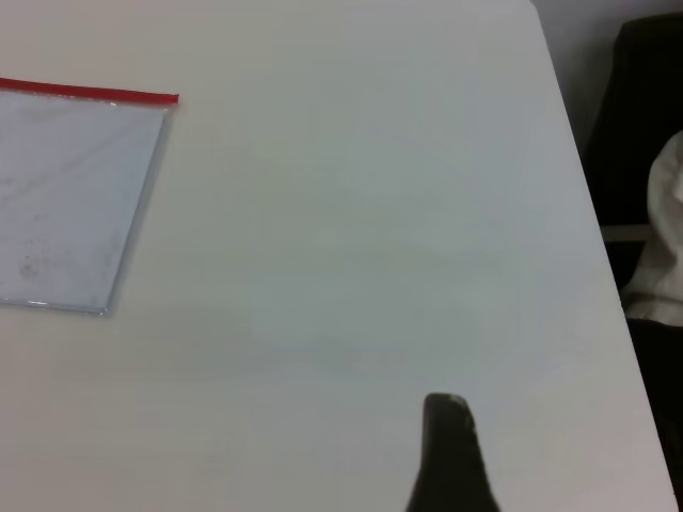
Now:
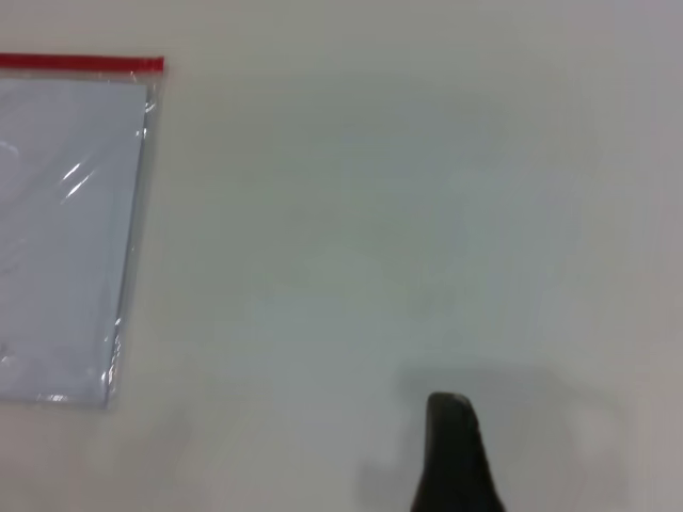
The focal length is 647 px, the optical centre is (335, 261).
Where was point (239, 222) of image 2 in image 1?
[224, 198]
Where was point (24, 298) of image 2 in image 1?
[48, 236]
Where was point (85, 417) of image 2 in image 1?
[86, 321]
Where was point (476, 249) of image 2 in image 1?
[401, 225]
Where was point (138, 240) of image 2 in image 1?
[144, 204]
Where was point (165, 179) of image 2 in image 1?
[170, 168]
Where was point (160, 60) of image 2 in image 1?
[176, 97]
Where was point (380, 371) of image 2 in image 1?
[326, 301]
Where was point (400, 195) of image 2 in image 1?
[346, 189]
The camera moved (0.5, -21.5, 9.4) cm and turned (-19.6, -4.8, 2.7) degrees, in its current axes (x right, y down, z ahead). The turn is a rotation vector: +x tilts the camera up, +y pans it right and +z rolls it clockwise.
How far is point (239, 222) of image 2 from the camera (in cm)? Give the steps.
In image 1: (224, 198)
Lens distortion: small
Corrected for the turn = (224, 198) rotated by (19.6, 4.8, -2.7) degrees = (263, -36)
Shift in y = -36 - 222 = -258 px
Pixels from centre = -36 - 261 = -297 px
Depth = (focal length * move down - pixels from centre * move ahead) / shift = (647 * (-21.5) - (-297) * 9.4) / (-258) = (-13910.5 - (-2791.8)) / (-258) = -11118.7 / (-258) = 43.1 cm
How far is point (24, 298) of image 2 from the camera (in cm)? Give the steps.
In image 1: (48, 236)
Lens distortion: small
Corrected for the turn = (48, 236) rotated by (19.6, 4.8, -2.7) degrees = (87, 20)
Shift in y = 20 - 298 = -278 px
Pixels from centre = 20 - 261 = -241 px
Depth = (focal length * move down - pixels from centre * move ahead) / shift = (647 * (-21.5) - (-241) * 9.4) / (-278) = (-13910.5 - (-2265.4)) / (-278) = -11645.1 / (-278) = 41.9 cm
